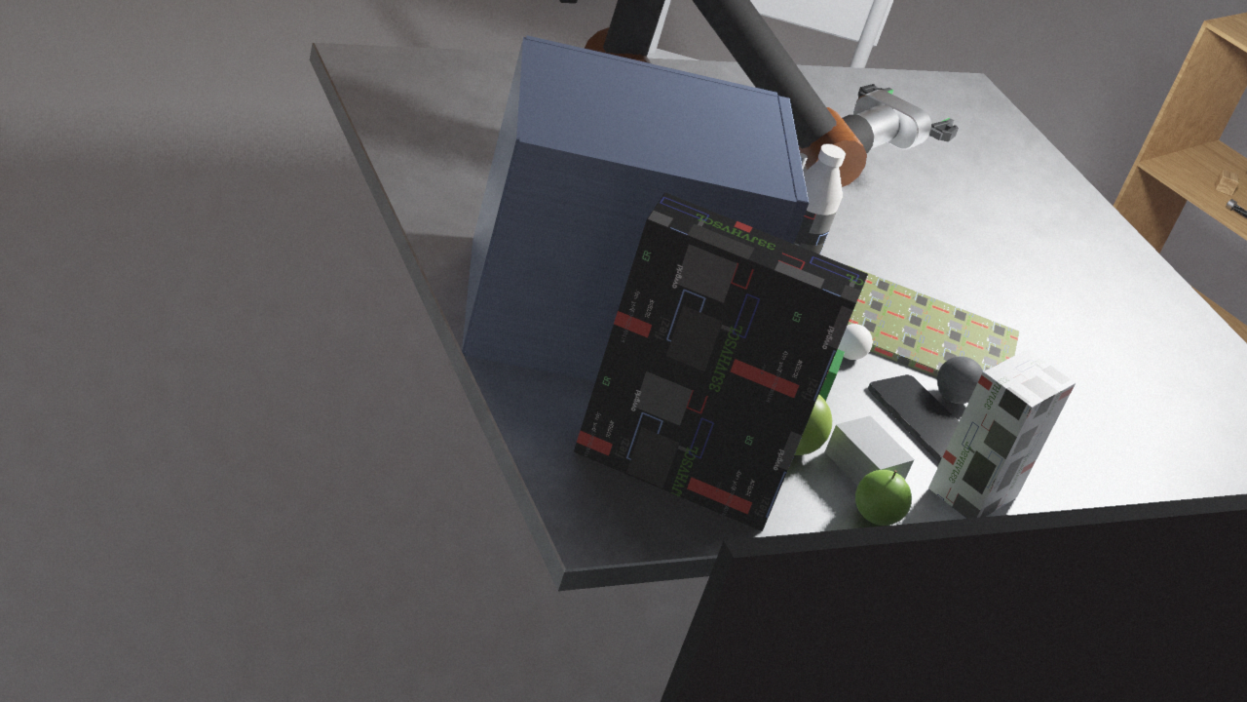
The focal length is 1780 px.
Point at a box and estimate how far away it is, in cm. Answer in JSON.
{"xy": [716, 359], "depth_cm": 175.0}
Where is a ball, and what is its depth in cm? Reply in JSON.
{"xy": [855, 342], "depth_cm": 211.0}
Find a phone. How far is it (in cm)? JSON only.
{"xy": [917, 411], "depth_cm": 207.2}
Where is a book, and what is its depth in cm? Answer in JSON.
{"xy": [927, 329], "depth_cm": 222.1}
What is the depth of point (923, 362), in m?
2.16
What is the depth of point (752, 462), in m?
1.80
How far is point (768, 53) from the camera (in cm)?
220.9
